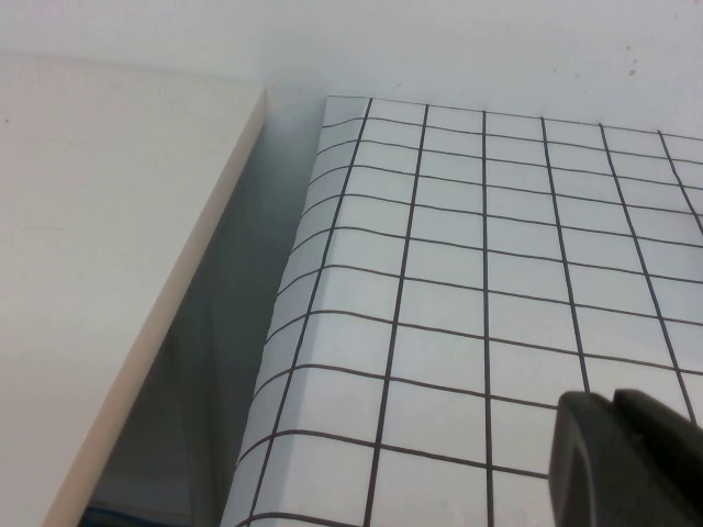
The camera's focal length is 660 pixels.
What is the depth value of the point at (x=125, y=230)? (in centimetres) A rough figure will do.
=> approximately 43 centimetres
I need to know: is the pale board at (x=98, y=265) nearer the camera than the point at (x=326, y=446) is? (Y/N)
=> N
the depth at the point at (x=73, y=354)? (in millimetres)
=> approximately 345 millimetres
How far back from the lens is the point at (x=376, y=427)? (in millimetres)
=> approximately 334 millimetres
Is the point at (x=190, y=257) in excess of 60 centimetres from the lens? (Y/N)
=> N
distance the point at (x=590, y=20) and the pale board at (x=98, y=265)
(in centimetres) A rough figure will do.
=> approximately 42 centimetres
